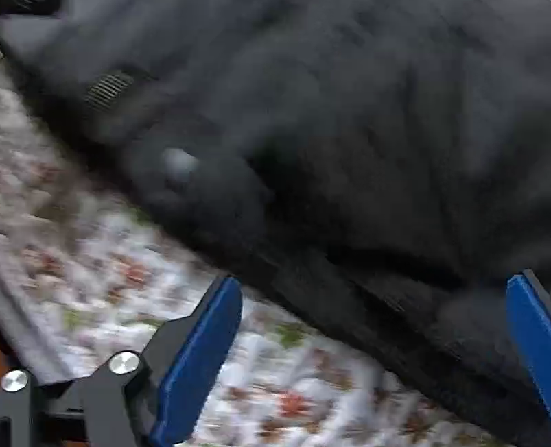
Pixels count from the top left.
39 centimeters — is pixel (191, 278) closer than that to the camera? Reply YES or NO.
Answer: YES.
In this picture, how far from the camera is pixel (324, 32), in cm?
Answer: 20.6
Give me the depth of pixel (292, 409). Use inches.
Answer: 6.7
